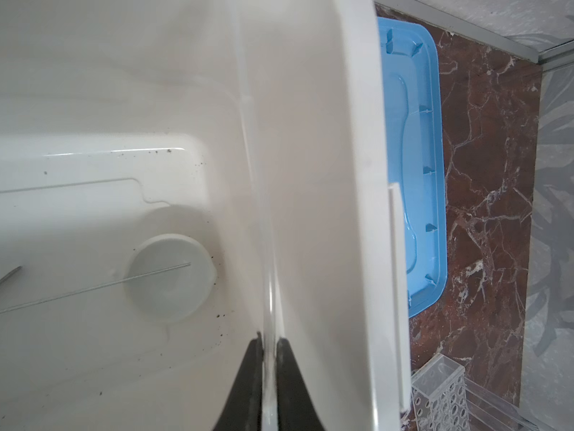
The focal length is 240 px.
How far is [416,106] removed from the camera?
0.322m

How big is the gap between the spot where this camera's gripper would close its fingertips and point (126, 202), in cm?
16.0

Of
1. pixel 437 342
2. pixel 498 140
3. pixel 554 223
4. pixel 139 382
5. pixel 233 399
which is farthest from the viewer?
pixel 554 223

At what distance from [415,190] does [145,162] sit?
32.0 centimetres

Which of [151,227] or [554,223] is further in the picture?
[554,223]

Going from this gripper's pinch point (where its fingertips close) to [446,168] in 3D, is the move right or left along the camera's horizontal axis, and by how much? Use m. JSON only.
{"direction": "right", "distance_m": 0.242}

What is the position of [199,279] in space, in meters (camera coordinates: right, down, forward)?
(-0.076, 0.051, 0.203)

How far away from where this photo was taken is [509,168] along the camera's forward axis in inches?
18.11

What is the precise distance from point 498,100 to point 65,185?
0.595 meters

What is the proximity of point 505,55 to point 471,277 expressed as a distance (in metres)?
0.347

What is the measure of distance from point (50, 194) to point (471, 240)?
53.9 cm

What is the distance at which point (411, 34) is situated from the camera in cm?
30.1

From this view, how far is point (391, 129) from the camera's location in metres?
0.307

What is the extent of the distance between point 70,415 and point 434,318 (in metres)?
0.448

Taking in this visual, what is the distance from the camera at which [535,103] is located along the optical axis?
1.587 ft

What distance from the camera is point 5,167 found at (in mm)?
148

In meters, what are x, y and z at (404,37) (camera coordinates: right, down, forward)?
(0.140, -0.199, 0.300)

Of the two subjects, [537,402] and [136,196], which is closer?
[136,196]

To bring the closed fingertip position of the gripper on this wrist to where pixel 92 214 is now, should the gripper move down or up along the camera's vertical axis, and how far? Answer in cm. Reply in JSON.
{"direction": "up", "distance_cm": 5.1}

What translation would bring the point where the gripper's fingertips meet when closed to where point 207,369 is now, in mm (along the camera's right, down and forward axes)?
(-68, 84, 127)

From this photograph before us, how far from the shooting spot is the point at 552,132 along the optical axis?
0.538 m

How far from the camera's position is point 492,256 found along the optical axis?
0.455 m

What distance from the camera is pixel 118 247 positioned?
181 millimetres

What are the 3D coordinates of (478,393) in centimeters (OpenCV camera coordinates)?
(34.5, 30.3, 46.8)

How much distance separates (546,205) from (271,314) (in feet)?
2.327

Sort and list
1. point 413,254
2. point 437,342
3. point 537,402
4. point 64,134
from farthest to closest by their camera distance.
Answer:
point 537,402 > point 437,342 > point 413,254 > point 64,134
